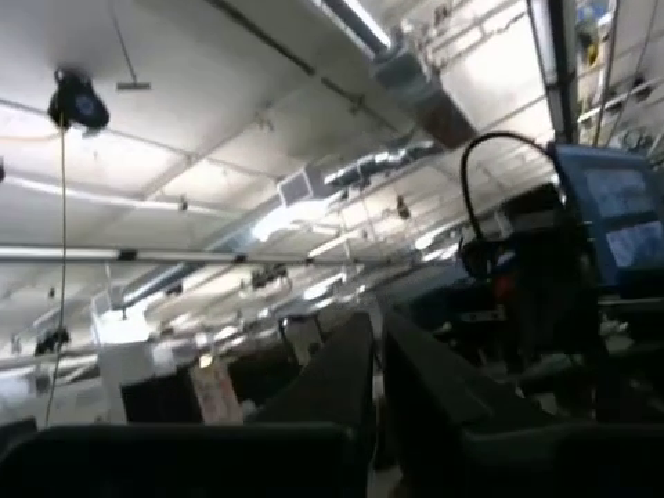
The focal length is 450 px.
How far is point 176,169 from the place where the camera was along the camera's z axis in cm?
259.0

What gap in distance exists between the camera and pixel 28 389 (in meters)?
3.635

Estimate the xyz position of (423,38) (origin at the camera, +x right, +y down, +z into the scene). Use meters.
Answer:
(0.469, -1.072, 2.269)

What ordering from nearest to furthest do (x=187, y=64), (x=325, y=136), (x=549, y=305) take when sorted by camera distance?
(x=549, y=305) < (x=187, y=64) < (x=325, y=136)

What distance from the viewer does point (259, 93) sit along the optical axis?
2.274 metres

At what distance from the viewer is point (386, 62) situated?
6.801ft

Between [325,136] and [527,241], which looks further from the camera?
[325,136]

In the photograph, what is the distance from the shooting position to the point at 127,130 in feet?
7.035

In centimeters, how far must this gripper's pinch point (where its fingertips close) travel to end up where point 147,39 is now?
194.8

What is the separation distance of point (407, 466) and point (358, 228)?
4.259m

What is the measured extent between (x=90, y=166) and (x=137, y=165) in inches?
9.23

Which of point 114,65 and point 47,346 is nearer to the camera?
point 114,65

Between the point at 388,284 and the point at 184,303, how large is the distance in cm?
190.7

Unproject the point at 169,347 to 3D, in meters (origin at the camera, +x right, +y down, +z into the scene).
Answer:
(-1.462, 0.892, 4.027)

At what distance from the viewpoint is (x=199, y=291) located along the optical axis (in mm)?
4210

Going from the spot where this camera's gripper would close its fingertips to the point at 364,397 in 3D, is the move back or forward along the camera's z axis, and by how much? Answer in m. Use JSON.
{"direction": "back", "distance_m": 0.045}

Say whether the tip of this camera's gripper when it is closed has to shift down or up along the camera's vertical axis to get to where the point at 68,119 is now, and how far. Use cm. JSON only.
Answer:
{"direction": "up", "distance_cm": 51.0}

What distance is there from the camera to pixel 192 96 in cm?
210.9

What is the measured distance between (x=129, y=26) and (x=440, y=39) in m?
1.492

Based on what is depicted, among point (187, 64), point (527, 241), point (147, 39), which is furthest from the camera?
point (187, 64)

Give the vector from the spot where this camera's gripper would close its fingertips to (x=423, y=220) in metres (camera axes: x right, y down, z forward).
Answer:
(0.887, -0.295, 4.249)

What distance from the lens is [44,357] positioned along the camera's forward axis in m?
3.694

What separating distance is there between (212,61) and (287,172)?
1245mm

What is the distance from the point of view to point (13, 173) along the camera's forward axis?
208.6 centimetres

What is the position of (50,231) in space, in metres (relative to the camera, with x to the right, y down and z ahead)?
(-1.657, -0.102, 2.632)

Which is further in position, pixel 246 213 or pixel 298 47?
pixel 246 213

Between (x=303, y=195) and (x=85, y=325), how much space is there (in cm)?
225.3
